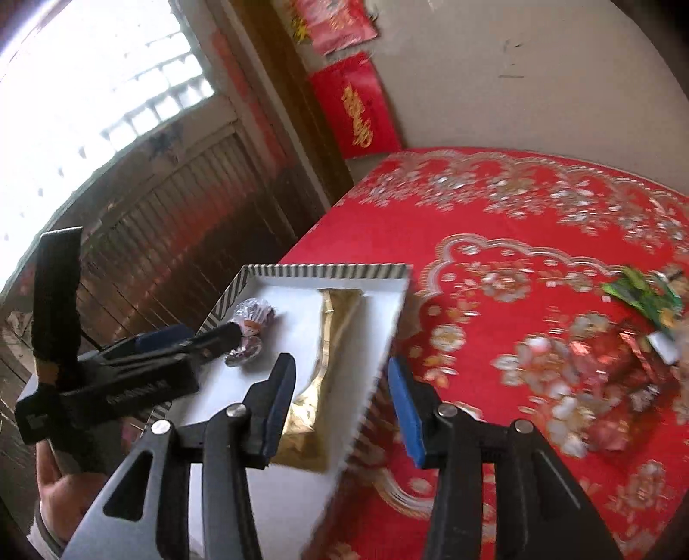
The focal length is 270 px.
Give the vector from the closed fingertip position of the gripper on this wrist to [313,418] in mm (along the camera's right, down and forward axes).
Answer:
(-21, 52, 39)

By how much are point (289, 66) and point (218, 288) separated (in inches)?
22.01

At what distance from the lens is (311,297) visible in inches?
11.70

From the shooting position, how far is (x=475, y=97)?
1.192 feet

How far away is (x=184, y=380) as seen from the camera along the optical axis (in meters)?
0.108

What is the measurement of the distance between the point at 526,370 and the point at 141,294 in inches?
22.75

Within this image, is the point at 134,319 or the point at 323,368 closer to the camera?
the point at 323,368

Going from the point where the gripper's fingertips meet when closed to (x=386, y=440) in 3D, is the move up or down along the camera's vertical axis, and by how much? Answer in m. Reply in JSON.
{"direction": "down", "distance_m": 0.074}

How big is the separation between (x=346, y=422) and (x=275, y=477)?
7.7 cm

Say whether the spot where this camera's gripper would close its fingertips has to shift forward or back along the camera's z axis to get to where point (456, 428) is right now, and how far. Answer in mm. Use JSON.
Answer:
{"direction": "back", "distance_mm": 64}

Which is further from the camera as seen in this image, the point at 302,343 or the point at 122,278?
the point at 122,278

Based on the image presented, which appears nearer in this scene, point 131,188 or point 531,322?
point 531,322

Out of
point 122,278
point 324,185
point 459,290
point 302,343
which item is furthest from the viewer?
point 324,185

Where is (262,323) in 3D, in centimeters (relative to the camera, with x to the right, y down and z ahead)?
(-8.4, 3.5, 27.0)

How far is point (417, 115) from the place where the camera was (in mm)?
467

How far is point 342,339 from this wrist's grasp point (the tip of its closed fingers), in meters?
0.096

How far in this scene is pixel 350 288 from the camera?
276 millimetres

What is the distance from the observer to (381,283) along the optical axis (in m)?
0.254

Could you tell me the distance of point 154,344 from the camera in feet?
0.603

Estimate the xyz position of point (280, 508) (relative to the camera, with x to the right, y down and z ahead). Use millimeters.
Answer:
(-48, 170, 151)

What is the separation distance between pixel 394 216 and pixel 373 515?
0.349 m

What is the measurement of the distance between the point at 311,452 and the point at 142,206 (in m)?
0.480

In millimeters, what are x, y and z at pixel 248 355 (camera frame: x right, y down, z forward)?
(-91, 63, 243)

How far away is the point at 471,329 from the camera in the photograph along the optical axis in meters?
0.205

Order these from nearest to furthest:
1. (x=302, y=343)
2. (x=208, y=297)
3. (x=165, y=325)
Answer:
(x=302, y=343) < (x=165, y=325) < (x=208, y=297)

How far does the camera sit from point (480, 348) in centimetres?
19.1

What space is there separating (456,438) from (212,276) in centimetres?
55.7
